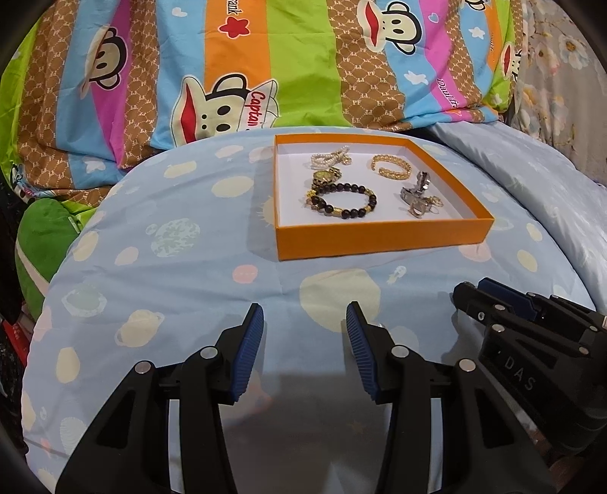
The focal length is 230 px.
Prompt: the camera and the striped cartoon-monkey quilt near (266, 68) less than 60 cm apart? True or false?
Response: True

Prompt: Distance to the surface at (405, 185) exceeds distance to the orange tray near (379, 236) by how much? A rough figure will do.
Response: About 10 cm further away.

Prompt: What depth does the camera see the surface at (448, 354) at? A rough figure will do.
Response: It's roughly 12 cm from the lens.

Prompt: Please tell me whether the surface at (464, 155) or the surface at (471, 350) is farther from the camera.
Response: My answer is the surface at (464, 155).

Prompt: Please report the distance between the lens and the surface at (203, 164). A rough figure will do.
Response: About 30 cm from the camera.

